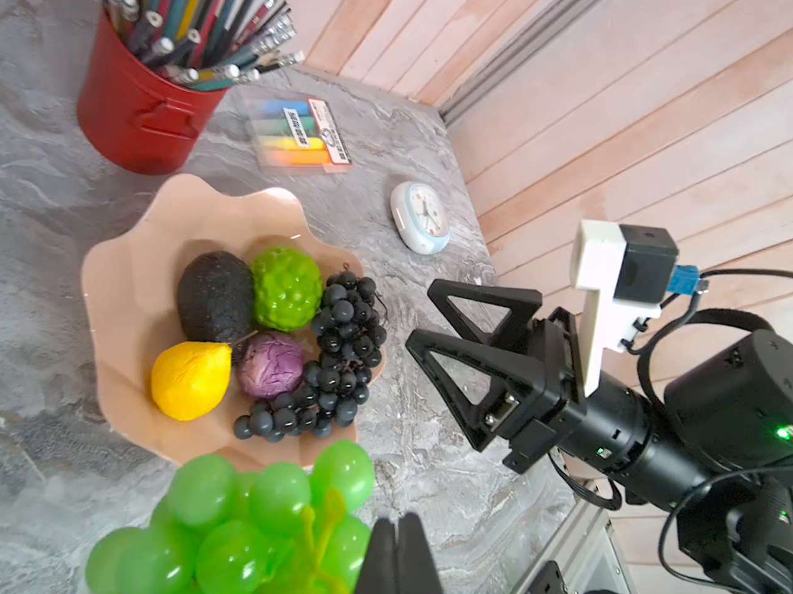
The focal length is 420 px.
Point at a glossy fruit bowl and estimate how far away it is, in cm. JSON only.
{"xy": [195, 221], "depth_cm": 35.8}
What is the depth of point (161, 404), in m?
0.295
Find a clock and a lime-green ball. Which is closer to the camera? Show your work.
Clock: pixel (418, 210), depth ≈ 59.9 cm
Lime-green ball: pixel (286, 275), depth ≈ 35.7 cm
Comparison: 35.7 < 59.9
Closer to the camera: lime-green ball
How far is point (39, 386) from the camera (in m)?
0.286
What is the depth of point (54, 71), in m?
0.356
